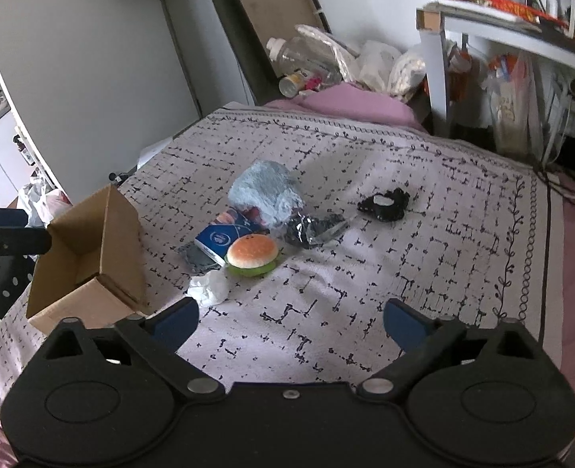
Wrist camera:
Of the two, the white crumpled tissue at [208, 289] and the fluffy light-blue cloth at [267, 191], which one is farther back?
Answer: the fluffy light-blue cloth
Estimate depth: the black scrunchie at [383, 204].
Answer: 36.0cm
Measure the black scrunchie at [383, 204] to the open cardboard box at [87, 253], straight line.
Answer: 49.7cm
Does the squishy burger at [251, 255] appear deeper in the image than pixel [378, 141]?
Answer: no
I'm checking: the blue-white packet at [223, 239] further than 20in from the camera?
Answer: no
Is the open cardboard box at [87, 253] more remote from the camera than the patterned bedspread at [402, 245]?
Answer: yes
